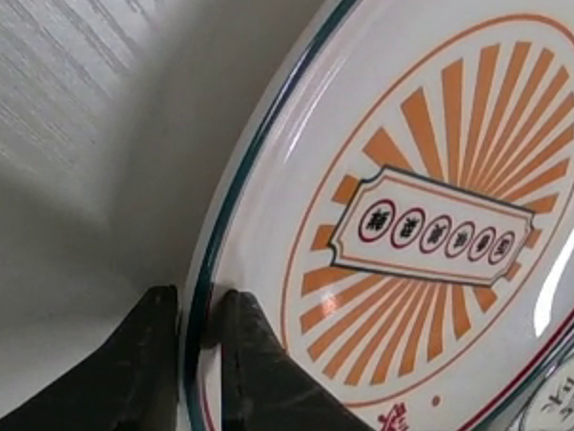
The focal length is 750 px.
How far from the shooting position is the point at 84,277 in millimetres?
133

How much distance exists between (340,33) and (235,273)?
0.05 metres

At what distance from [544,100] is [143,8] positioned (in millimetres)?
114

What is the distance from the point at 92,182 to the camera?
0.12 metres

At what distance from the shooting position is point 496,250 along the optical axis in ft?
0.70

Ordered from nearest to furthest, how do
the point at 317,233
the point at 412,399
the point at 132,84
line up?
the point at 132,84 < the point at 317,233 < the point at 412,399

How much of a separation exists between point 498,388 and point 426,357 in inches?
1.80

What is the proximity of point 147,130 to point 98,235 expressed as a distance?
0.069 ft

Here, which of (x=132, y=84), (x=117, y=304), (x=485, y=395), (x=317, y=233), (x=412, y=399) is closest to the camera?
(x=132, y=84)

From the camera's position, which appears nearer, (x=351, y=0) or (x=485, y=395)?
(x=351, y=0)

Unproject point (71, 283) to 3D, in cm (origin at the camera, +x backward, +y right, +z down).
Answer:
(-13.2, -3.9, 1.2)

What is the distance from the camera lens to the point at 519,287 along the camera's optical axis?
0.771ft

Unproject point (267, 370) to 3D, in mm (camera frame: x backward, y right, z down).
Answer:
(-99, -3, 21)

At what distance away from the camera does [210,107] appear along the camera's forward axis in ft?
0.43

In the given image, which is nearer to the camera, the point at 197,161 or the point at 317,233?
the point at 197,161

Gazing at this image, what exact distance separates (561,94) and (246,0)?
0.10 metres

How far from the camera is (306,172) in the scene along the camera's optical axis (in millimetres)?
149

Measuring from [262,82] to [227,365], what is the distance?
0.06 metres

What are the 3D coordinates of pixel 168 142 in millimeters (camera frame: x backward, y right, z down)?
(-130, -21, -13)

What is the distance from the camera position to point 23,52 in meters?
0.11

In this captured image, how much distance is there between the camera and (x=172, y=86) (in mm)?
125

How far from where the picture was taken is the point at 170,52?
121mm

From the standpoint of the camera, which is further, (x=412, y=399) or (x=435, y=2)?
(x=412, y=399)
